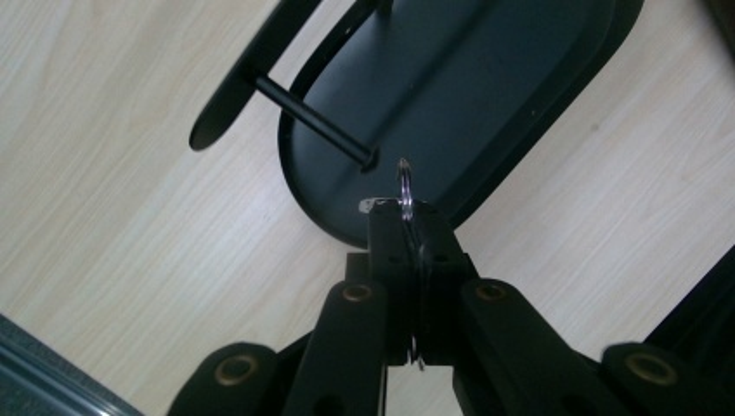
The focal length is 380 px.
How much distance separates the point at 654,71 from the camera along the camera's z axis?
282 millimetres

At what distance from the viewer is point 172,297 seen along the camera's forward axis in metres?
0.30

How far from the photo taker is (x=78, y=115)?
0.28 meters

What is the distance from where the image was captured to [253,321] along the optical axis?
0.985ft

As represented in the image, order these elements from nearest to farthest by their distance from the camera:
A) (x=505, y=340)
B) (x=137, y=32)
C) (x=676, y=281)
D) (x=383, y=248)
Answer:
(x=505, y=340) < (x=383, y=248) < (x=137, y=32) < (x=676, y=281)

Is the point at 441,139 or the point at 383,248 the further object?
the point at 441,139

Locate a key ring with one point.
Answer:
(404,184)

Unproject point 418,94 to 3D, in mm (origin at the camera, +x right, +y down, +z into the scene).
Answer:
(38, -84, 278)

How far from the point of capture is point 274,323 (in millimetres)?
301

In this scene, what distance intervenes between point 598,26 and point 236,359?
1.079 feet

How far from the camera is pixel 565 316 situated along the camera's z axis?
0.30 metres

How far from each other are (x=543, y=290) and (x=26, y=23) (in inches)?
16.97

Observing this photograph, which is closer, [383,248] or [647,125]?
[383,248]

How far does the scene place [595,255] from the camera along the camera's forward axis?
299 mm

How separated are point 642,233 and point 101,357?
1.462 ft

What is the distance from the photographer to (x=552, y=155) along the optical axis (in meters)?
0.29

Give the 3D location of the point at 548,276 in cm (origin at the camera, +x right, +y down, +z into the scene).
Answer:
(14.5, 5.4, 30.0)

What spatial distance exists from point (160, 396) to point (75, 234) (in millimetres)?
146
